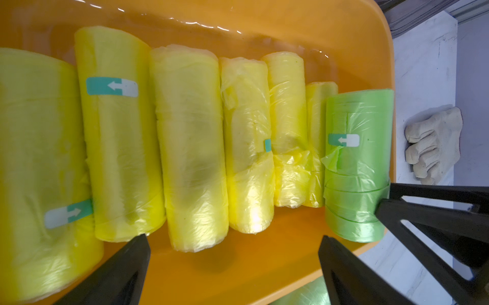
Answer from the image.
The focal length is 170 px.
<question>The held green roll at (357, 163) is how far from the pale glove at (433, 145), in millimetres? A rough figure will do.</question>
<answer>~367 millimetres</answer>
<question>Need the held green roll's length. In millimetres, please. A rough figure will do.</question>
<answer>~127 millimetres</answer>
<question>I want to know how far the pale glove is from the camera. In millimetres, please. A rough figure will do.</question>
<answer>~358 millimetres</answer>
